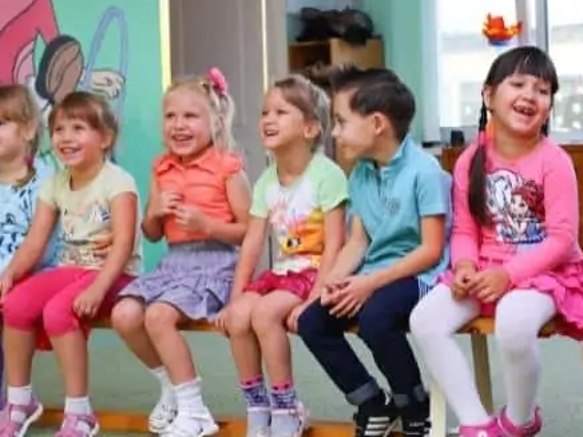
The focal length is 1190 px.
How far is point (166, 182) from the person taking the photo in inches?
105

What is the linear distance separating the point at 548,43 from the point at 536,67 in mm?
3591

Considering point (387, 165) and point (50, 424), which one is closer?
point (387, 165)

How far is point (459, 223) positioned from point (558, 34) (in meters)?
3.62

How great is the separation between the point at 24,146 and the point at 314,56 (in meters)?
3.00

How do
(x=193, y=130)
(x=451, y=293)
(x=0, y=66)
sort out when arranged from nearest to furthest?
1. (x=451, y=293)
2. (x=193, y=130)
3. (x=0, y=66)

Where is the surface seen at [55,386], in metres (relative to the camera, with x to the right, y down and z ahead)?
(-0.65, 0.46, 3.33)

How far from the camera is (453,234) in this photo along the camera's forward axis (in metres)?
2.25

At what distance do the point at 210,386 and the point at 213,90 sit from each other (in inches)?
35.6

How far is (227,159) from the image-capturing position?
265 centimetres

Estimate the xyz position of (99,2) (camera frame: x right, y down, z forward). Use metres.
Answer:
(-0.63, -0.72, 3.98)

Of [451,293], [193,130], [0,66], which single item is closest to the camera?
[451,293]

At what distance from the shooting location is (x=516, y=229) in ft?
7.20

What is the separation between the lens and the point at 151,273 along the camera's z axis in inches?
104

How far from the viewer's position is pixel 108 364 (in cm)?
370

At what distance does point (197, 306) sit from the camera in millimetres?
2491

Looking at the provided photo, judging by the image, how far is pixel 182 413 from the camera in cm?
246

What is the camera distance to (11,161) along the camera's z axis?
2.88 m

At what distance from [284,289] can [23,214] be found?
2.52 ft

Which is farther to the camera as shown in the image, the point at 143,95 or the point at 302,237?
the point at 143,95

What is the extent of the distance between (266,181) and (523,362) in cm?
74

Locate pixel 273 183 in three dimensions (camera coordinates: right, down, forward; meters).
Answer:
(-0.04, -0.07, 2.54)

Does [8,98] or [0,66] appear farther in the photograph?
[0,66]
